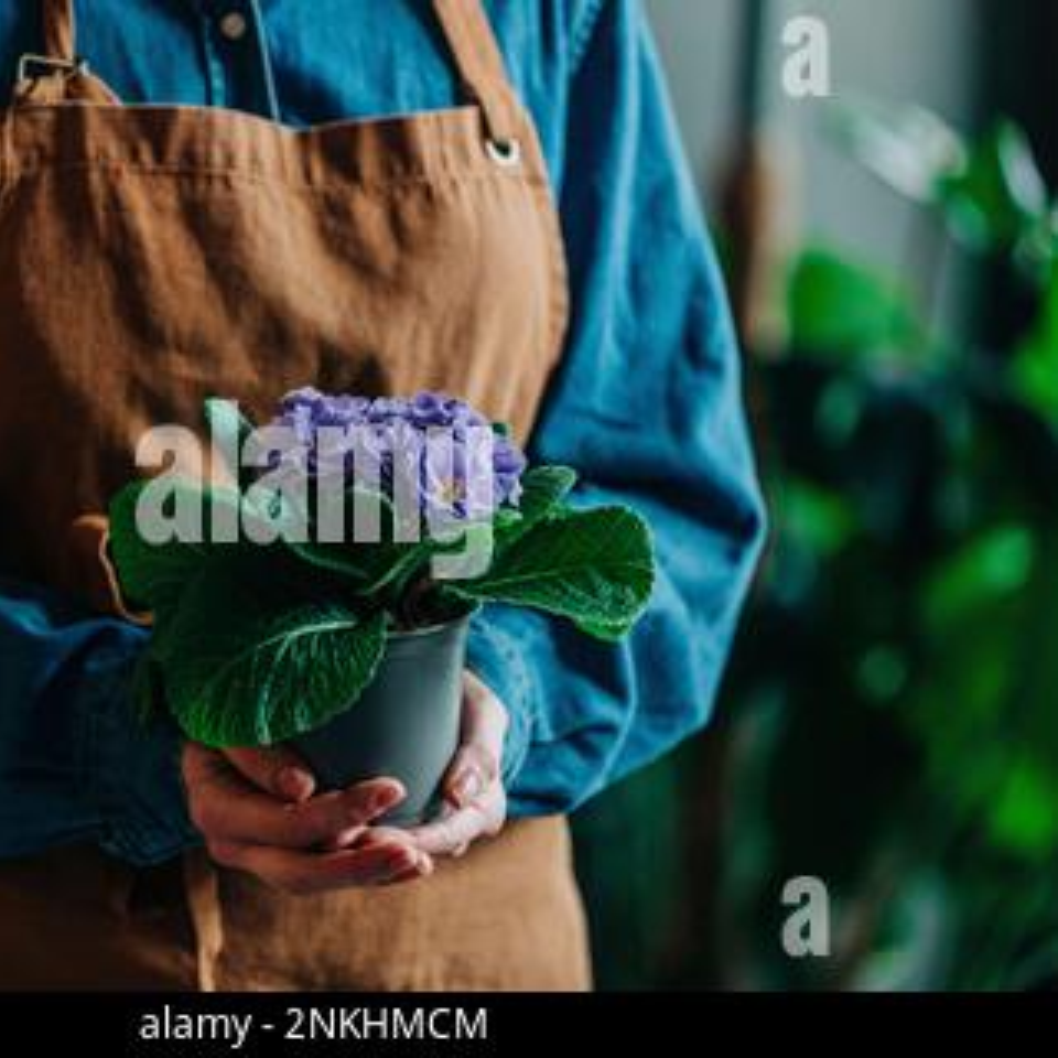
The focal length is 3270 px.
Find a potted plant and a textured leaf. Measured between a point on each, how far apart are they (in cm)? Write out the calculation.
Potted plant: at (355, 576), depth ≈ 140.2 cm
Textured leaf: at (262, 662), depth ≈ 139.3 cm
Difference in the image plane ≈ 5.4 cm
Depth difference = 140.2 - 139.3 = 0.9 cm
Distance = sqrt(difference in the image plane^2 + depth difference^2) = sqrt(5.4^2 + 0.9^2) = 5.5 cm
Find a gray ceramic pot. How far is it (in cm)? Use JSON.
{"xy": [398, 722], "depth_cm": 144.2}
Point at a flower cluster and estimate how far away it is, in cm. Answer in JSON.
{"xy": [408, 451], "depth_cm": 136.1}
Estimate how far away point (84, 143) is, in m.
1.627
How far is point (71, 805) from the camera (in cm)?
158.8
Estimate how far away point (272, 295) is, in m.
1.643
